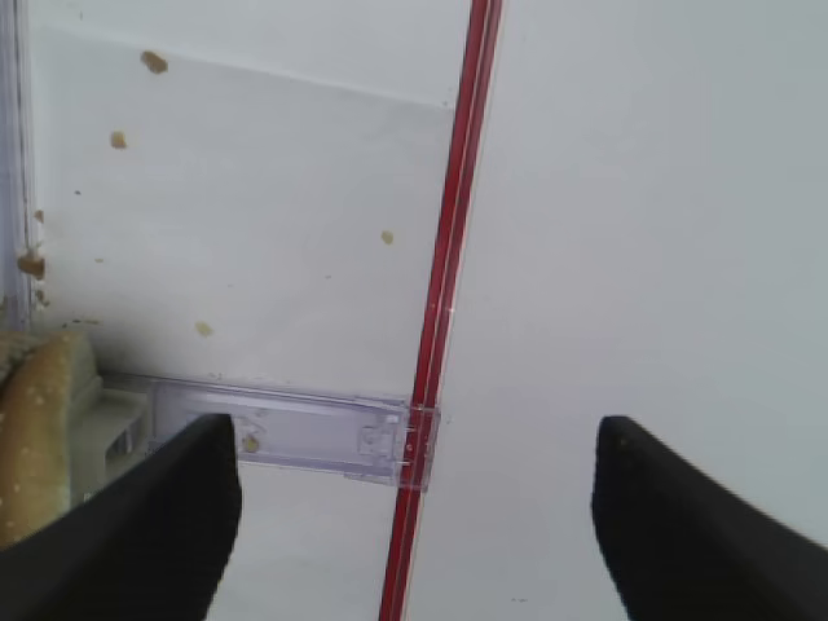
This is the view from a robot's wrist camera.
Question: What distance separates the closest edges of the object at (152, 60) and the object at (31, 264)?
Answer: 0.08 meters

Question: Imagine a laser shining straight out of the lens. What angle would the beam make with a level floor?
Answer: 70 deg

